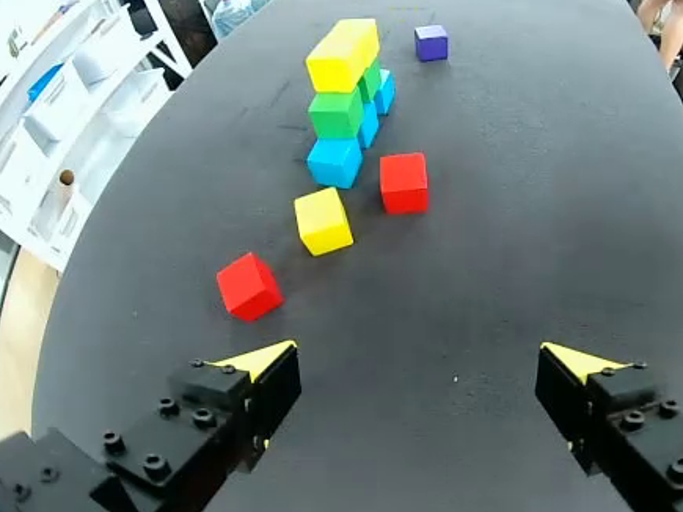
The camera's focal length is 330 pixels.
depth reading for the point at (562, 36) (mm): 282
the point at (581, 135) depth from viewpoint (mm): 220
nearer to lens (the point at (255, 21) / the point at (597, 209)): point at (597, 209)
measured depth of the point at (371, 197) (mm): 247
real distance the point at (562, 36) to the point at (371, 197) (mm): 344
